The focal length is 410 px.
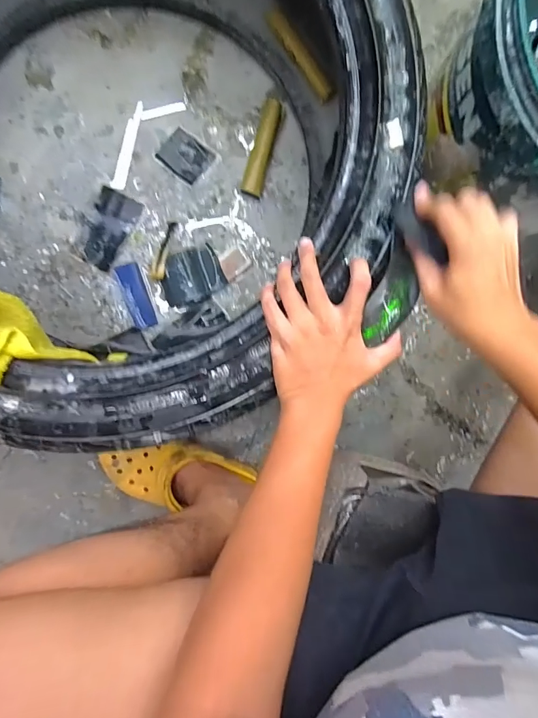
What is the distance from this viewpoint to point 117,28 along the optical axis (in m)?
0.600

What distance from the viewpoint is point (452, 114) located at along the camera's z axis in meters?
0.446

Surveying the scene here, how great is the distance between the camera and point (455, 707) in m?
0.201

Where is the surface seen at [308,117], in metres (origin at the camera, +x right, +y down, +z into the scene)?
(0.058, -0.352, 0.592)

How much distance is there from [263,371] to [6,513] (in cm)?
51.4

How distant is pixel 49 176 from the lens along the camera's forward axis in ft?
1.998

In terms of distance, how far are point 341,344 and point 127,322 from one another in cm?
37.7

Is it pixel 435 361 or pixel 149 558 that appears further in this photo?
pixel 435 361

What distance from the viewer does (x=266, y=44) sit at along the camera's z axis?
1.919ft

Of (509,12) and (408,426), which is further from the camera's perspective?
(408,426)

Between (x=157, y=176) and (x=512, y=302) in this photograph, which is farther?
(x=157, y=176)

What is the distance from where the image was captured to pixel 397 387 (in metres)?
0.653

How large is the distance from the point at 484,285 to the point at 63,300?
0.561 metres

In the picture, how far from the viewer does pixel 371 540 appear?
0.443 meters

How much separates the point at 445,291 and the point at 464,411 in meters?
0.396

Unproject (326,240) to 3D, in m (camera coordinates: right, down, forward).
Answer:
(0.056, -0.116, 0.399)

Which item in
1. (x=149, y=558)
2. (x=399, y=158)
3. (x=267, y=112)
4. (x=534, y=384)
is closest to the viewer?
(x=534, y=384)

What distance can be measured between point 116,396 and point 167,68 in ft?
1.723

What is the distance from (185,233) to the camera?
62.1 cm

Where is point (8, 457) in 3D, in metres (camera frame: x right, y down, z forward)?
(-0.397, 0.150, 0.629)

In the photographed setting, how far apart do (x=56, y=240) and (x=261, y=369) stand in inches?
16.71

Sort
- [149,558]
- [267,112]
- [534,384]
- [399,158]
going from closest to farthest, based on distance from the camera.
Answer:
[534,384], [149,558], [399,158], [267,112]

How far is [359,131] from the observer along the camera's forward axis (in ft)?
1.291
